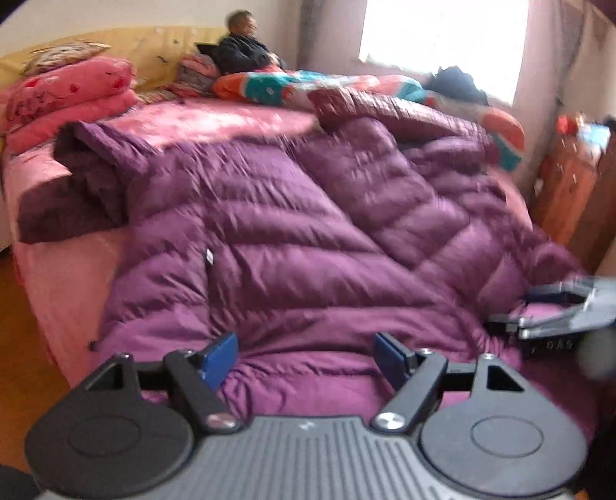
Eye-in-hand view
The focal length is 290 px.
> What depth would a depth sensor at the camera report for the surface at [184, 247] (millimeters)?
about 193 mm
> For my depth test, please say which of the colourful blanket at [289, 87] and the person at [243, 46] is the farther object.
the person
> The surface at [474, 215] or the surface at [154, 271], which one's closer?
the surface at [154, 271]
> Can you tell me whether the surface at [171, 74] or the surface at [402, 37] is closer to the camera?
the surface at [171, 74]
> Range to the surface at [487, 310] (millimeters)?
about 239 mm
